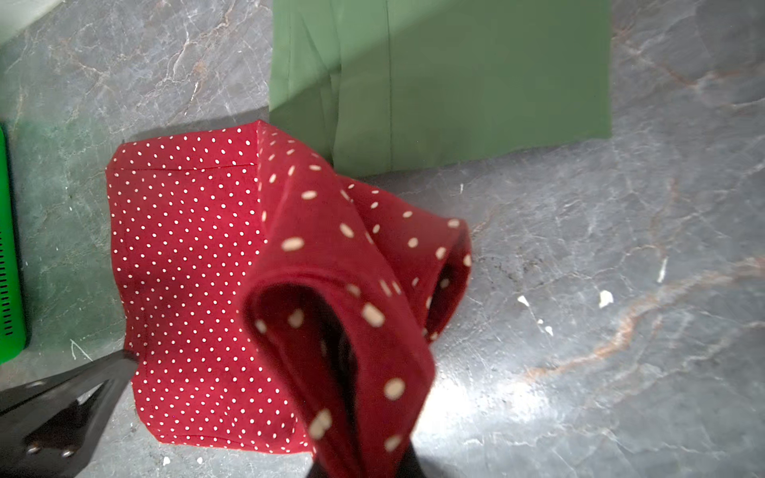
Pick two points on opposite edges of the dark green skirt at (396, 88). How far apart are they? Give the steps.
True size ~ 24.1 cm
Endpoints: (269, 88), (609, 88)
Size in pixels = 609 - 269 = 340 px
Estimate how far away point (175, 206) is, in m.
0.259
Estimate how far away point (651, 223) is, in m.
0.164
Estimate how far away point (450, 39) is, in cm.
17.5
